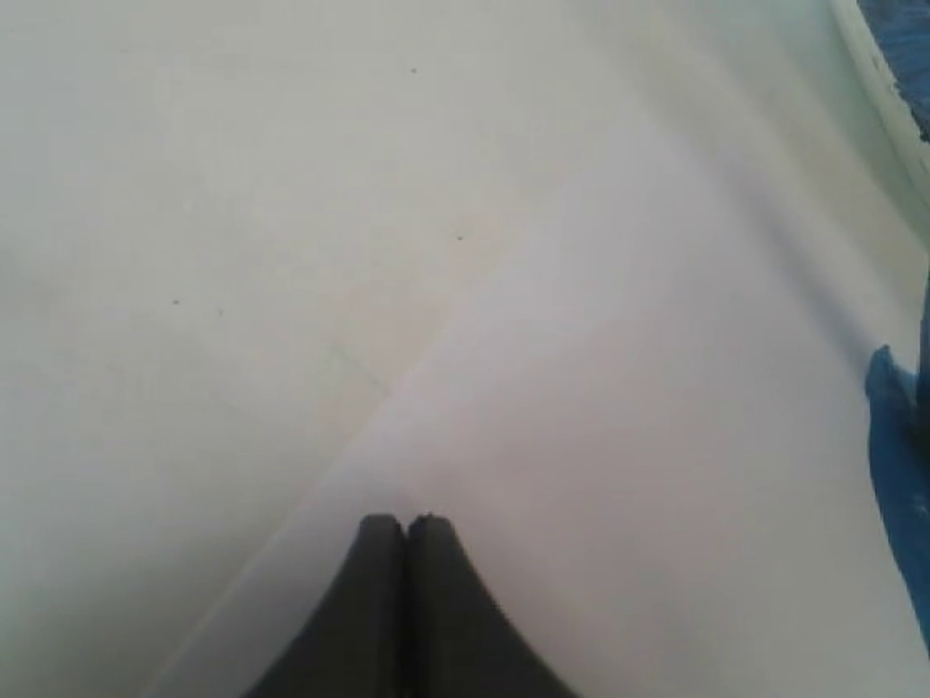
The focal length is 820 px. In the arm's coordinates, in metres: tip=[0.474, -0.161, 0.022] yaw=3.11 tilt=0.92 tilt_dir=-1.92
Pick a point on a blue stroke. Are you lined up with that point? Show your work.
Blue stroke: at (899, 435)
Going straight down, the gripper lands at: (402, 582)
Offset right in the picture ≈ 0.117 m
Offset up in the picture ≈ 0.043 m
Picture right, in the arm's axes = (cos(yaw), sin(yaw)) = (cos(3.11), sin(3.11)) = (-1.000, 0.032)
Picture up, in the arm's axes = (-sin(yaw), cos(yaw)) = (-0.032, -1.000)
Move = offset right × picture right + offset up × picture up = 0.117 × (-1.000, 0.032) + 0.043 × (-0.032, -1.000) = (-0.118, -0.039) m
Target = tip + move = (0.474, -0.161) + (-0.118, -0.039) = (0.356, -0.200) m
Length of the move = √((-0.118)² + (-0.039)²) = 0.124 m
Lined up (within 0.02 m)? 0.124 ≥ 0.02, so no
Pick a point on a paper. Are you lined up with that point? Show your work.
Paper: at (665, 498)
Going straight down, the gripper lands at: (402, 582)
Offset right in the picture ≈ 0.050 m
Offset up in the picture ≈ 0.020 m
Picture right, in the arm's axes = (cos(yaw), sin(yaw)) = (cos(3.11), sin(3.11)) = (-1.000, 0.032)
Picture up, in the arm's axes = (-sin(yaw), cos(yaw)) = (-0.032, -1.000)
Move = offset right × picture right + offset up × picture up = 0.050 × (-1.000, 0.032) + 0.020 × (-0.032, -1.000) = (-0.051, -0.018) m
Target = tip + move = (0.474, -0.161) + (-0.051, -0.018) = (0.423, -0.179) m
Length of the move = √((-0.051)² + (-0.018)²) = 0.054 m
Lined up (within 0.02 m)? 0.054 ≥ 0.02, so no
